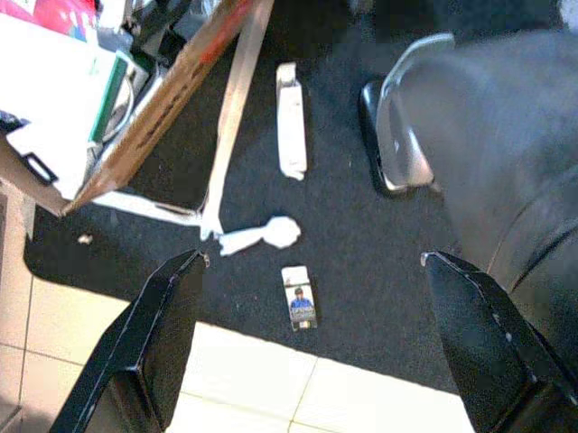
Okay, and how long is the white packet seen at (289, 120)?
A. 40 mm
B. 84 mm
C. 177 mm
C.
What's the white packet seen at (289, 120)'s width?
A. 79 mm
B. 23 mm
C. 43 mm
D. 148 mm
C.
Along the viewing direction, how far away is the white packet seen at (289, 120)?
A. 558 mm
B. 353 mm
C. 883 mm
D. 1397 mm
A.
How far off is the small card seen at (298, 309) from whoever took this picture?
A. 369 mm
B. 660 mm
B.
